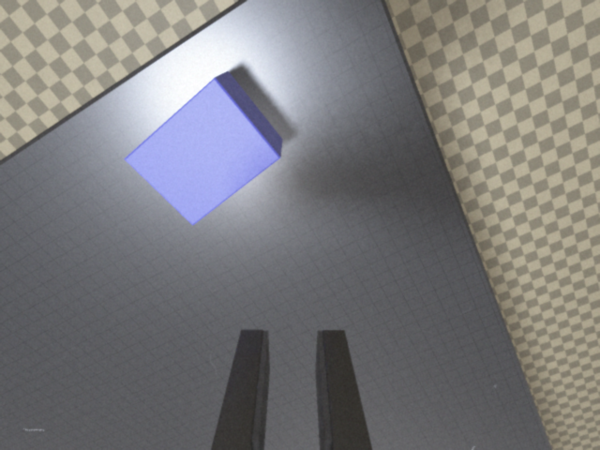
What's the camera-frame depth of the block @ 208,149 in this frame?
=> About 13.3 centimeters.
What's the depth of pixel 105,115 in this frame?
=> About 15.5 centimeters.
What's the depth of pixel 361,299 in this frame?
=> About 20.3 centimeters.
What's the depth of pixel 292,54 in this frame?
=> About 14.5 centimeters.
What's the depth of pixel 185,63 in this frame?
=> About 14.6 centimeters.
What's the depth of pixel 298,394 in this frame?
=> About 23.9 centimeters.
